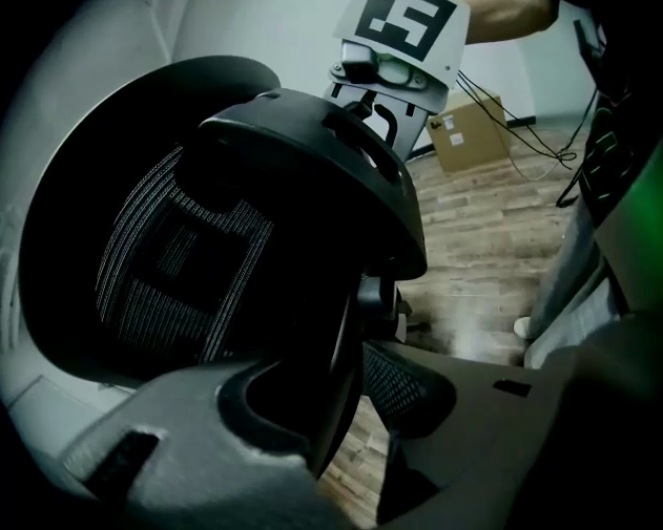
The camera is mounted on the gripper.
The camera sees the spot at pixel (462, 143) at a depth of three feet.
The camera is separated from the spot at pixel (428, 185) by five feet.
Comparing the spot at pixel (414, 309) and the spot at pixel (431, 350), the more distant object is the spot at pixel (414, 309).
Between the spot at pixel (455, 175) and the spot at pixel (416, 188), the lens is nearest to the spot at pixel (455, 175).
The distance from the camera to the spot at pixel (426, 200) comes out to four feet.
